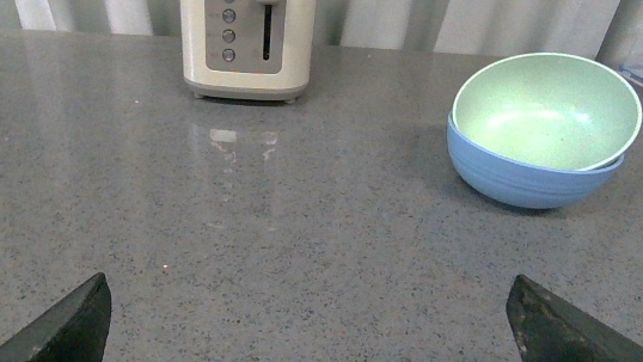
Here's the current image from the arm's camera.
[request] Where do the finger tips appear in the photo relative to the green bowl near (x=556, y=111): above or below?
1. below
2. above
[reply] 1.
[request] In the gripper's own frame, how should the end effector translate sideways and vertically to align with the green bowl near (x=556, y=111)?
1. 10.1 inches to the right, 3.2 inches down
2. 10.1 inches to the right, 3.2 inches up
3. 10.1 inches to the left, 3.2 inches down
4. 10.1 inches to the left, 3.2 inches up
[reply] 1.
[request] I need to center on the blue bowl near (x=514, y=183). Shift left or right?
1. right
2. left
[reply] 1.
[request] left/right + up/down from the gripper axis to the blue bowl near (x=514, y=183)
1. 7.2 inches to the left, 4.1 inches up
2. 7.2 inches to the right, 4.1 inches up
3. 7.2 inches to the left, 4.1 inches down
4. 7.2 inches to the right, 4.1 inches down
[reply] 4.
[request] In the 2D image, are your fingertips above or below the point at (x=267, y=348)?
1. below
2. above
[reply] 2.
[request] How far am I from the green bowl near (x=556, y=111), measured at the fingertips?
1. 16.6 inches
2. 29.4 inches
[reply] 1.
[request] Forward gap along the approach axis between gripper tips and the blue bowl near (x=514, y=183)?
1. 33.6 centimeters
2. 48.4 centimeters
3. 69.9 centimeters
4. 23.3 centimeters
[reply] 4.
